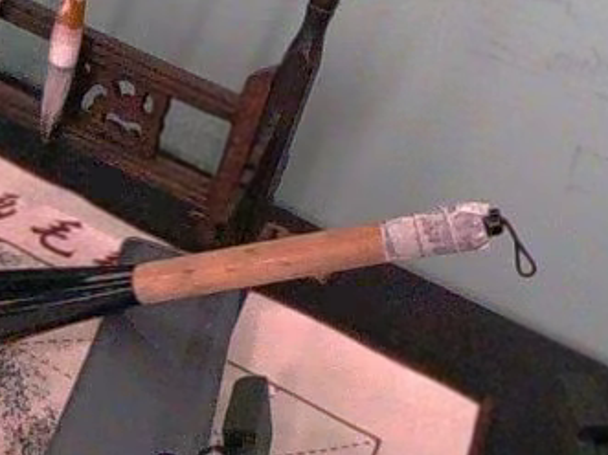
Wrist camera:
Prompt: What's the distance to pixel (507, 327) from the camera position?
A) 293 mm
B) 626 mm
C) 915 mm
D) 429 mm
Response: D

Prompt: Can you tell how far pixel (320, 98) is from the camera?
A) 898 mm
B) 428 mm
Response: B

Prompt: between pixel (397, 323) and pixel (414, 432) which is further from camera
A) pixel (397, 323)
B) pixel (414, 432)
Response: A

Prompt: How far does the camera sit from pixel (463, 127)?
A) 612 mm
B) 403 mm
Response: B

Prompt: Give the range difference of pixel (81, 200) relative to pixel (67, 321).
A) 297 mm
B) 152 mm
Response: B

